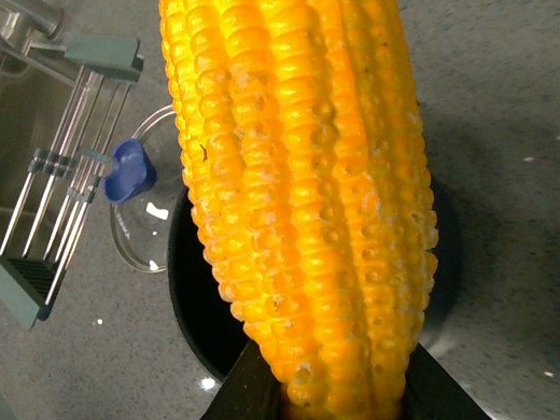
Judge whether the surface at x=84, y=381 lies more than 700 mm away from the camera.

No

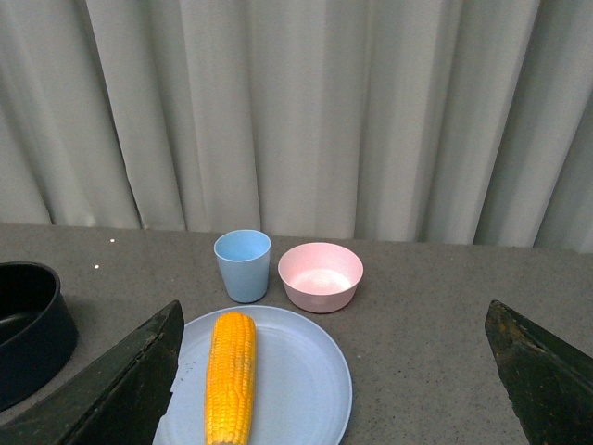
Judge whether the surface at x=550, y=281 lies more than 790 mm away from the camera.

No

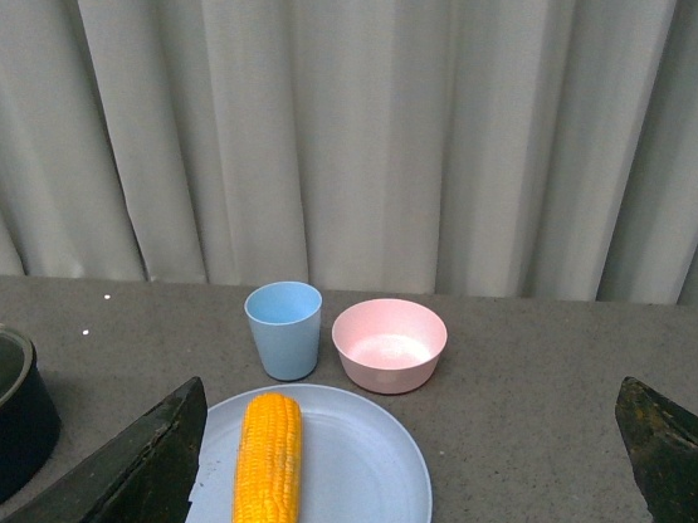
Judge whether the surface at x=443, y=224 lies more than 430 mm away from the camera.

Yes

